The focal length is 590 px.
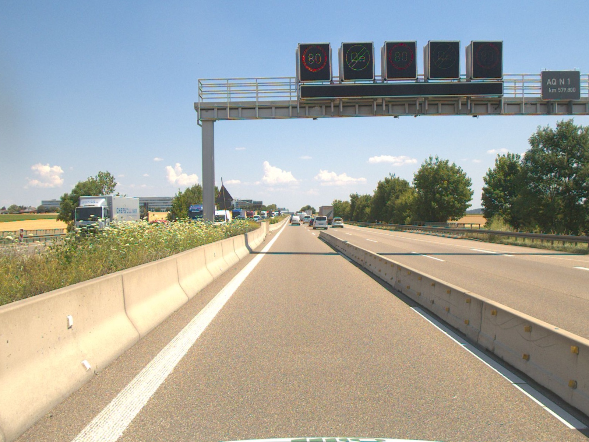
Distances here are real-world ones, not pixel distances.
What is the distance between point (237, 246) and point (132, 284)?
48.1ft

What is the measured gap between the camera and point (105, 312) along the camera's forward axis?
21.7ft

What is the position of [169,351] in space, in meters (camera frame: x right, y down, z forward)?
(-1.45, 1.44, 6.92)

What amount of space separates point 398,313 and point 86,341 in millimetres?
5371

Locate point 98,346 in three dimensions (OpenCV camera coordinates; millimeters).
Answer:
(-2001, 1224, 6130)

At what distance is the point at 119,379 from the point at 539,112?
2534 cm

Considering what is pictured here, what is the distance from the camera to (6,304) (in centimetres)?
537

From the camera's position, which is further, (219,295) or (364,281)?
(364,281)

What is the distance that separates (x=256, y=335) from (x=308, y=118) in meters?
19.8

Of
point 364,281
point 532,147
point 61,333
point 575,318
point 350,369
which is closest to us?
point 61,333

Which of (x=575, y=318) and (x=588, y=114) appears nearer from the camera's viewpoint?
(x=575, y=318)

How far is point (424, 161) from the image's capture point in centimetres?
7594

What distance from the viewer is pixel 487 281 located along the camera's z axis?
14.9m

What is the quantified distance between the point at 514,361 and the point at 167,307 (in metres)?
5.22

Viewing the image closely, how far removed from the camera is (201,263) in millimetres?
13607

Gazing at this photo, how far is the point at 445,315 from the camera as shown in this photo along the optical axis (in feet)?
30.1

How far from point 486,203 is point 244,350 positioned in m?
67.0

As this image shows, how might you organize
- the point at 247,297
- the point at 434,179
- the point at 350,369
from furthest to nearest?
1. the point at 434,179
2. the point at 247,297
3. the point at 350,369

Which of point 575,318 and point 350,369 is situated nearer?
point 350,369

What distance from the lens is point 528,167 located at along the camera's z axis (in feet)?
192

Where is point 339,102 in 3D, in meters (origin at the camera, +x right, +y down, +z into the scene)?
(2.04, -5.07, 26.59)

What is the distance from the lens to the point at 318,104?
26.6 m

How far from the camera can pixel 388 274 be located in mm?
14875
